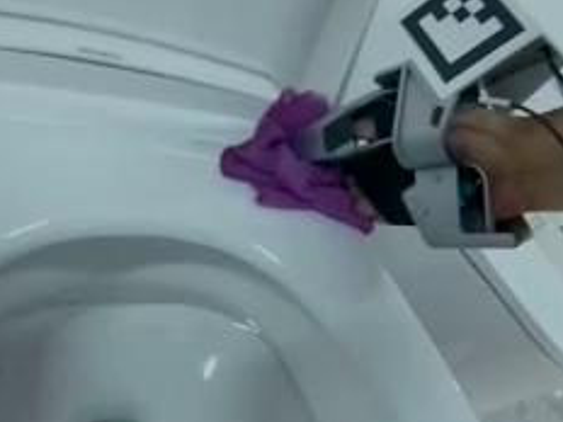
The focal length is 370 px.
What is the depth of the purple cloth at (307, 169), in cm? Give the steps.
True span ≈ 13.0 cm
Opposite edges: (260, 122), (370, 232)
Span in pixels = √((370 − 260)² + (232 − 122)²) = 156 px
Distance from the camera = focal length × true span ÷ span in pixels = 370 × 13.0 ÷ 156 = 30.8 cm
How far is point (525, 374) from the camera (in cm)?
55.4
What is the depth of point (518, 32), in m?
0.163
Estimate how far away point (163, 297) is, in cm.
34.2
